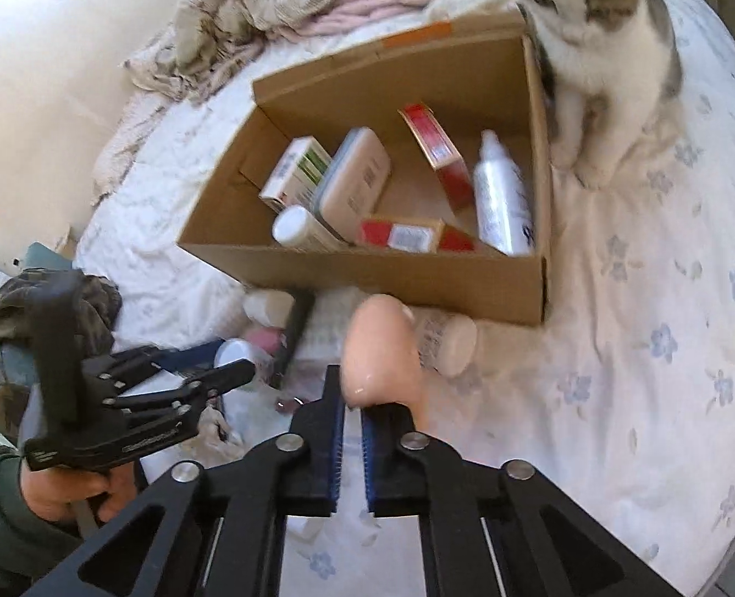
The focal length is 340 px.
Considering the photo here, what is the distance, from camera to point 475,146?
0.276 meters

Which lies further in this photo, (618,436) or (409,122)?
(409,122)

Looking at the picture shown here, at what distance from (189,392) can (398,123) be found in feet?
0.946

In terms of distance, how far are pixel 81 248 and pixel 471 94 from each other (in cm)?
136.1

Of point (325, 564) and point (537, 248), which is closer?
point (537, 248)

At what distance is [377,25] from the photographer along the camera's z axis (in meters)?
0.443

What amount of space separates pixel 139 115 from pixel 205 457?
1.471 m

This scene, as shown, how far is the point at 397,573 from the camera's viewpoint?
16.8 cm

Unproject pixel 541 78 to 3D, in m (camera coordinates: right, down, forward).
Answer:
(0.144, -0.175, 0.204)

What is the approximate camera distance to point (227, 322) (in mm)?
308

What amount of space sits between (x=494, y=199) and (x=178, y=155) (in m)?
0.781

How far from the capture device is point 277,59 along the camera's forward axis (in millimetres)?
626

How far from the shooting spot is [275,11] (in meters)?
0.563

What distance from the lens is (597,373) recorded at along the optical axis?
0.166m

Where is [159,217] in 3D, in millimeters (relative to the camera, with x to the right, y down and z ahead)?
(-420, -161, 577)

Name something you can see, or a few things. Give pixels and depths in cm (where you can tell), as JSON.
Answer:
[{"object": "cat", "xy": [596, 1]}, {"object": "box", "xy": [377, 277], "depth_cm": 19.1}]

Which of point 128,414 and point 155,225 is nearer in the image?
point 128,414

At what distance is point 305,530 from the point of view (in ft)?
0.633
